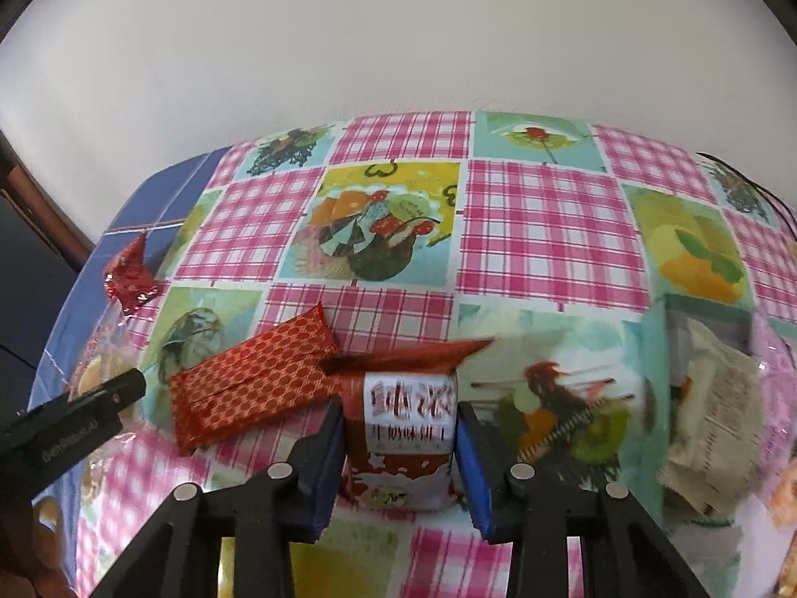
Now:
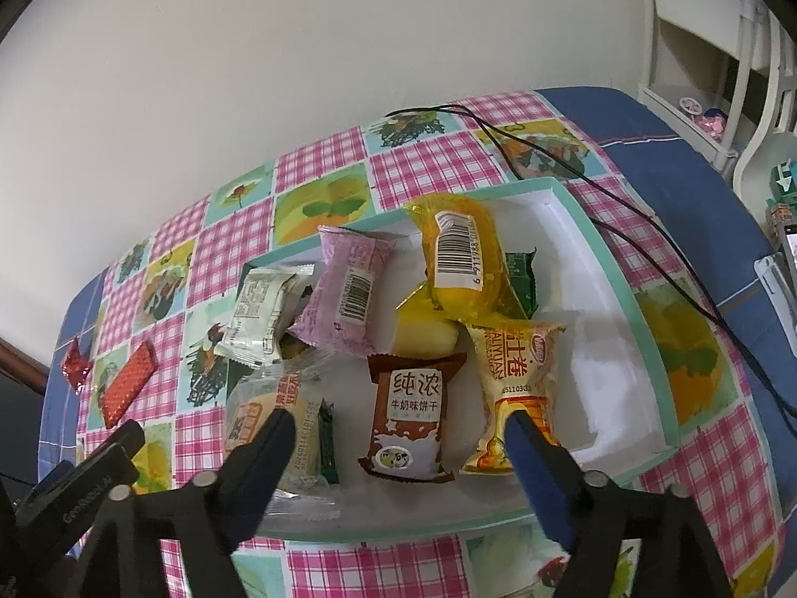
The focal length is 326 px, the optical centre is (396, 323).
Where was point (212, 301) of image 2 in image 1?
[535, 308]
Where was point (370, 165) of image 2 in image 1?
[728, 222]
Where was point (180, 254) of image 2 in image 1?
[421, 175]
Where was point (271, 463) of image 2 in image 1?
on the gripper
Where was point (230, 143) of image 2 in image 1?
[533, 64]
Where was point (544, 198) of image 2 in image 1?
out of view
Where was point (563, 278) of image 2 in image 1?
out of view
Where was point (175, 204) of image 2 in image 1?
[394, 98]
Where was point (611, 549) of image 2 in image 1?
on the gripper
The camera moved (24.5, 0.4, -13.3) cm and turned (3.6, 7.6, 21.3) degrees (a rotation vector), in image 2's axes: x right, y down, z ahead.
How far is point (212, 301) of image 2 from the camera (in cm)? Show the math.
Match in image 1: (535, 308)
Lens distortion: too large to triangulate
Estimated depth ~ 30.9 cm
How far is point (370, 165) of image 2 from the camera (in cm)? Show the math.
Match in image 1: (728, 222)
Lens distortion: too large to triangulate
Estimated depth ~ 33.2 cm
